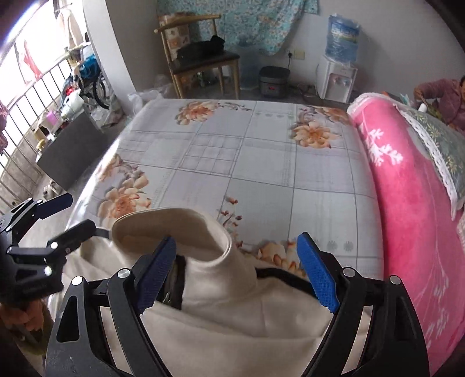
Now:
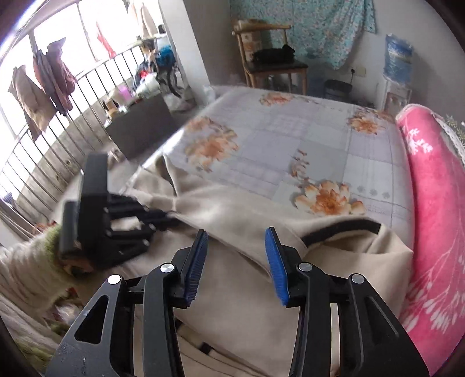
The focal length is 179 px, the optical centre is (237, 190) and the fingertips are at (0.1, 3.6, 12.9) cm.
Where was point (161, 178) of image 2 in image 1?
[82, 259]
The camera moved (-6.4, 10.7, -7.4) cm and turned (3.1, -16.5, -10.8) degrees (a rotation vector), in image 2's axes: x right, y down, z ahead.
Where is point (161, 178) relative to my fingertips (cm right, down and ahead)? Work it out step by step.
Match in image 1: (82, 259)
Lens distortion: too large to triangulate
Depth ≈ 33.4 cm
Right of the camera ≈ -15.2 cm
Down from the camera ≈ -2.5 cm
From the fingertips = (right, down, depth) − fingertips = (-15.2, -2.5, 33.4) − (0.1, 3.6, 12.9) = (-15.3, -6.1, 20.5) cm
Between the fingers? no
